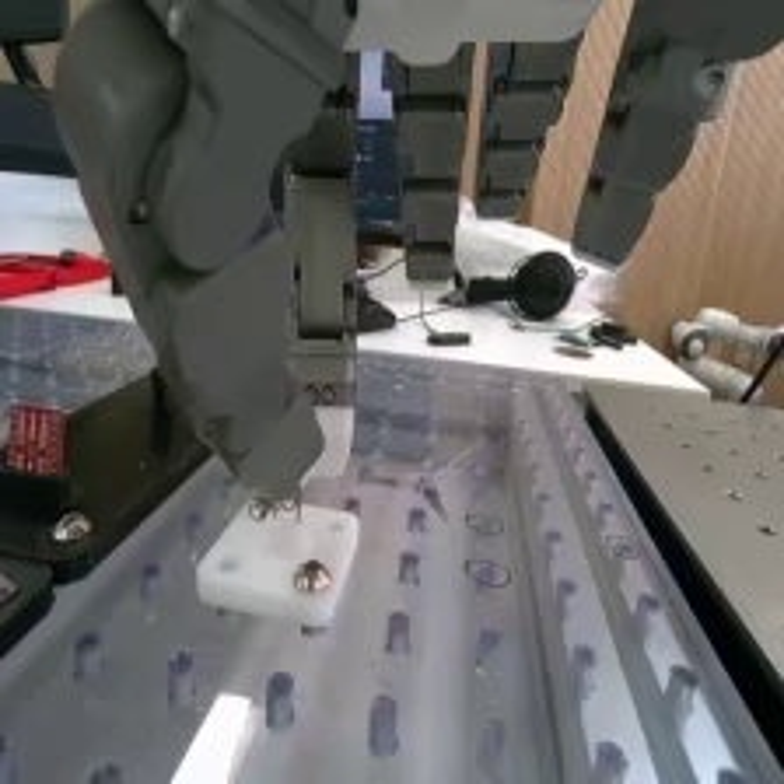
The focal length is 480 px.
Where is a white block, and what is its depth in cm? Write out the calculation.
Location: (253, 565)
Endpoints: (213, 544), (347, 573)
Apparent span = √((347 - 213)² + (573 - 544)²) = 137 px
Real span ≈ 4.0 cm
Depth = focal length × real span / apparent span = 480 × 4.0 / 137 = 14.0 cm
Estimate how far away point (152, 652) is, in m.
0.116
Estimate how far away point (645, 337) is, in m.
2.363
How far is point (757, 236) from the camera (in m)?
2.274
